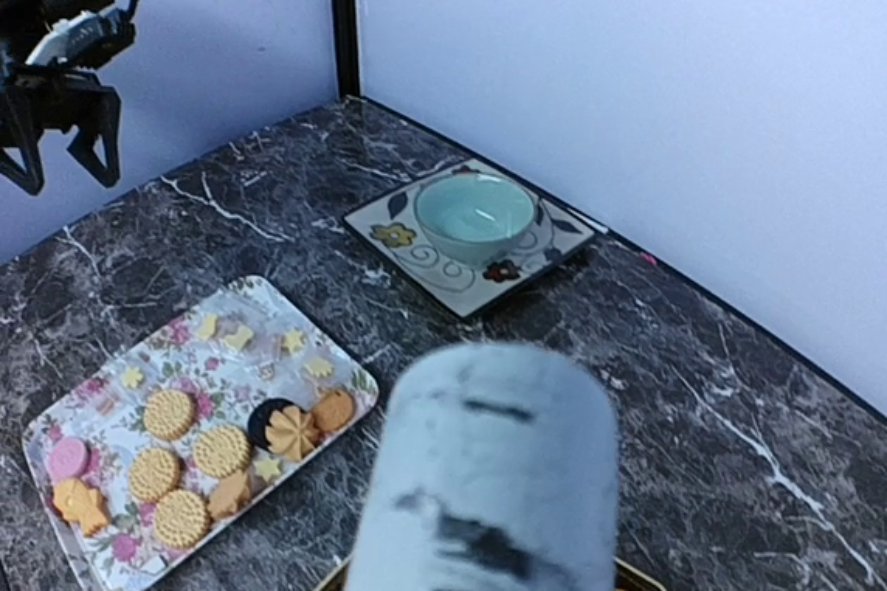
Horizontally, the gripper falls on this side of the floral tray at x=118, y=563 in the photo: right
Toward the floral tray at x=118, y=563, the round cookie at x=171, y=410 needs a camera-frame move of 1.4 cm to the left, 10.9 cm down and 8.4 cm back.
